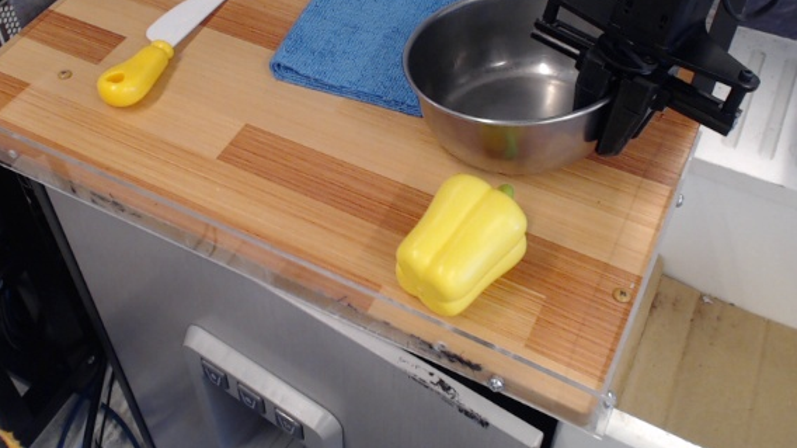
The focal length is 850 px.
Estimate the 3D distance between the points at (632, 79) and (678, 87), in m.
0.02
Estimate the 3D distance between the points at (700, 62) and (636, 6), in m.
0.04
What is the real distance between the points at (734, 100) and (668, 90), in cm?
2.8
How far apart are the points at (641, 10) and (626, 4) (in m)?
0.007
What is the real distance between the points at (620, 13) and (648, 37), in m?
0.02
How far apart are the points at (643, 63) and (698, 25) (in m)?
0.03
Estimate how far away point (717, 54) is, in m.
0.37
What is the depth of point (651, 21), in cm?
36.7
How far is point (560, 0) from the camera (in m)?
0.40
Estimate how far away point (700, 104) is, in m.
0.38
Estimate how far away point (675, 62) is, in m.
0.37
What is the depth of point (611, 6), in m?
0.40
